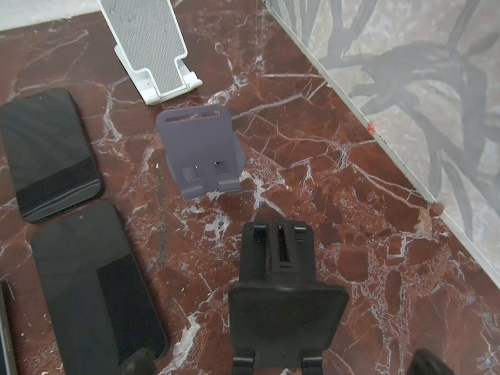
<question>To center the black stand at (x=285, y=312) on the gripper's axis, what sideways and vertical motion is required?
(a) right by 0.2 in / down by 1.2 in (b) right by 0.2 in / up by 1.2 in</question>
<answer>a</answer>
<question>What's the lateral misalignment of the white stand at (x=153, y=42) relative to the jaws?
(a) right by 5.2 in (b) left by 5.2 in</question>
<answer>b</answer>
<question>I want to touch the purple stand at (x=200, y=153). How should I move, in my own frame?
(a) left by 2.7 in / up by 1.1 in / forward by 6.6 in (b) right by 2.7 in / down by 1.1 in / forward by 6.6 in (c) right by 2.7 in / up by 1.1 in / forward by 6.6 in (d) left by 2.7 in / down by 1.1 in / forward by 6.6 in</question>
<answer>a</answer>
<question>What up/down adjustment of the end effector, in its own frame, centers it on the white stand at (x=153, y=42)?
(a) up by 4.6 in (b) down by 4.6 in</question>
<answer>a</answer>
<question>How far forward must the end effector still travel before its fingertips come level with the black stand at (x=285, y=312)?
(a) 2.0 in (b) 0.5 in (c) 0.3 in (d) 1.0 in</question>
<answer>a</answer>
